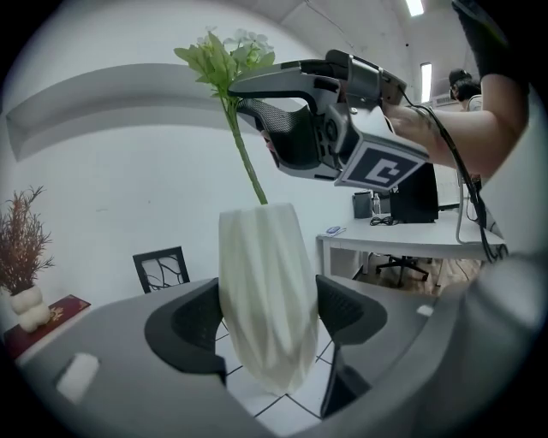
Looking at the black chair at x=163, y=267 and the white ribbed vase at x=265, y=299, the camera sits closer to the white ribbed vase.
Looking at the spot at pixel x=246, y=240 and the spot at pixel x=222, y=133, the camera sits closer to the spot at pixel x=246, y=240.
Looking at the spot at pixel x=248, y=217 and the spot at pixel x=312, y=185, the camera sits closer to the spot at pixel x=248, y=217.
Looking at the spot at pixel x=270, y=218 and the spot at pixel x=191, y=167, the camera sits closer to the spot at pixel x=270, y=218.
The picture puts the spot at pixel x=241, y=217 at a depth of 0.071 m.
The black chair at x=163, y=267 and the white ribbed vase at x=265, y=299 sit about 0.301 m from each other.
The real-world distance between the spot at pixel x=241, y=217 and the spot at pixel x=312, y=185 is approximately 0.795 m.
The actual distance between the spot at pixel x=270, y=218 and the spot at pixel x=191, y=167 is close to 0.466 m.
